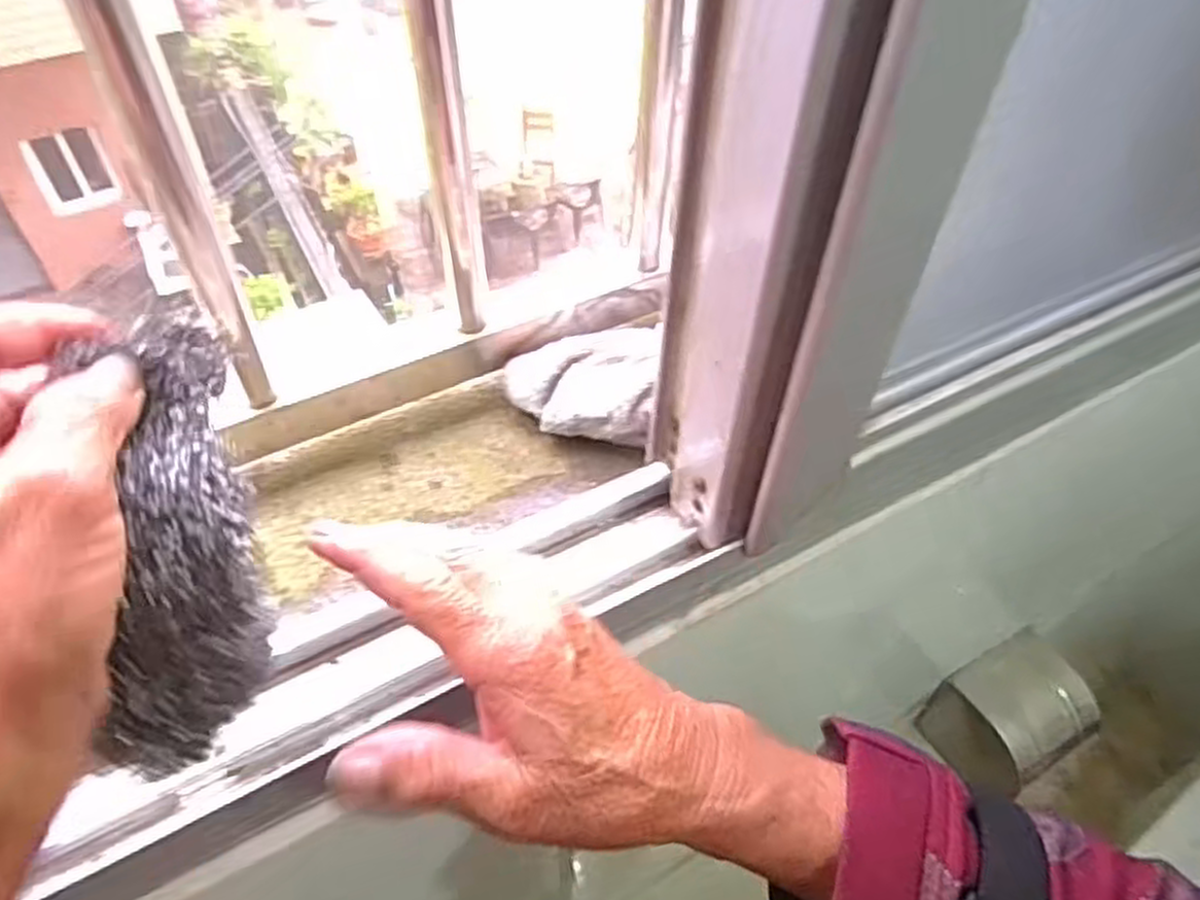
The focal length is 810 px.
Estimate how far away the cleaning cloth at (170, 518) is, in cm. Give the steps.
Edge pixels: (144, 315), (196, 763)
Real span ≈ 13.2 cm
Apparent span = √((196 − 144)² + (763 − 315)²) = 451 px
Distance = focal length × real span / apparent span = 810 × 13.2 / 451 = 23.7 cm
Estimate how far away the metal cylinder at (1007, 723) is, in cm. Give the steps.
Edge pixels: (947, 763), (1069, 662)
Real span ≈ 17.4 cm
Apparent span = √((1069 − 947)² + (763 − 662)²) = 158 px
Distance = focal length × real span / apparent span = 810 × 17.4 / 158 = 89.2 cm
